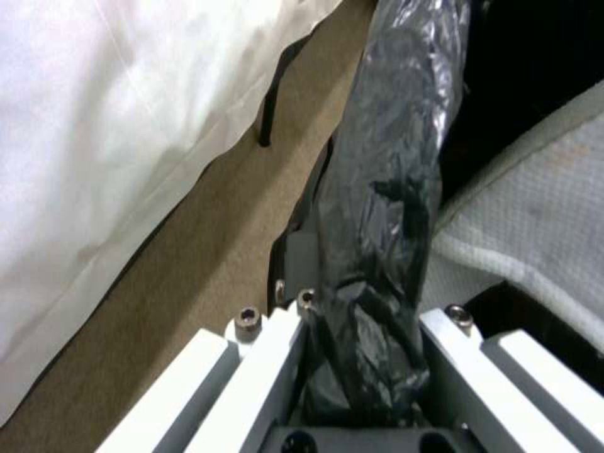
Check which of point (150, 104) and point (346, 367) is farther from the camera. Point (150, 104) is further away.
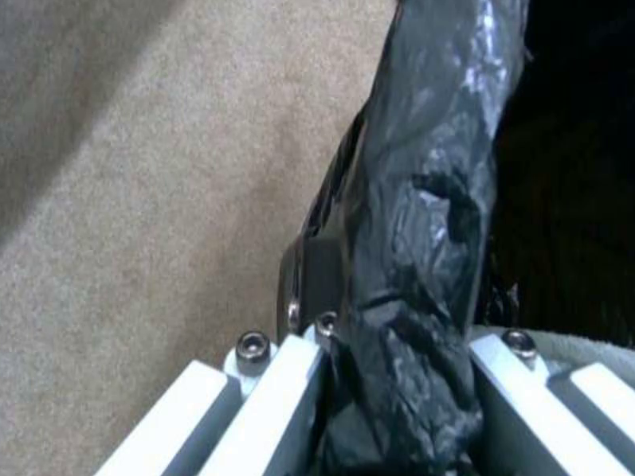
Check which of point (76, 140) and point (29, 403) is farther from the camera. Point (76, 140) is further away.
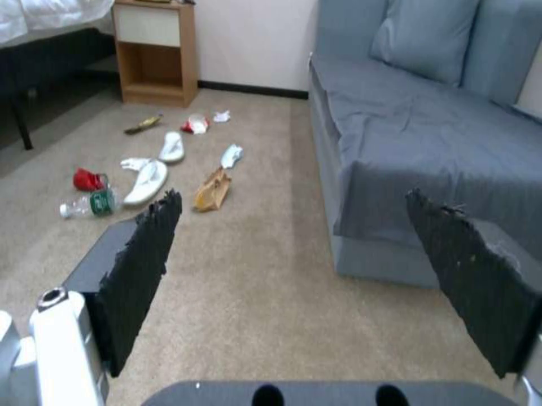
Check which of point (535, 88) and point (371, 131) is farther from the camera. Point (535, 88) is further away.
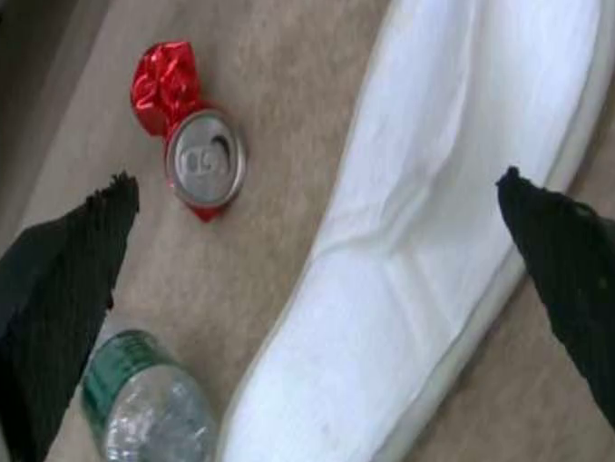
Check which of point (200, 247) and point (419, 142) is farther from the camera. Point (200, 247) is further away.
